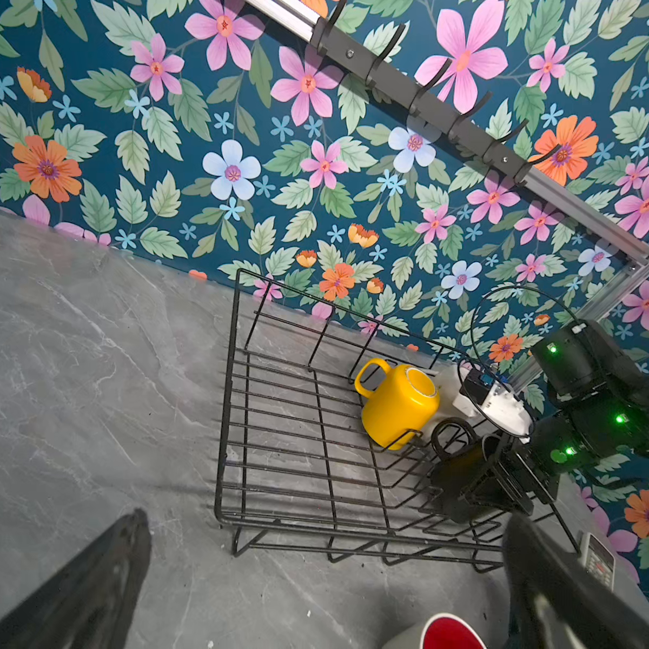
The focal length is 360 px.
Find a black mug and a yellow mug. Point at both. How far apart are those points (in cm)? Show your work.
Black mug: pixel (475, 483), depth ≈ 45.1 cm
Yellow mug: pixel (403, 404), depth ≈ 48.7 cm
Offset across the image ≈ 11.8 cm
Depth offset = 48.7 − 45.1 = 3.6 cm
Distance = √(offset across the image² + depth offset²) = √(11.8² + 3.6²) = 12.3 cm
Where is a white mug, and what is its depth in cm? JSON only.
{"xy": [439, 625], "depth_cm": 34.3}
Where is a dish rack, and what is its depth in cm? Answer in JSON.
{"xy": [312, 490], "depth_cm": 45.6}
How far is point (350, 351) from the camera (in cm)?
70.7
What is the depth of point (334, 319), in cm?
78.2
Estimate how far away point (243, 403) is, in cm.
49.7
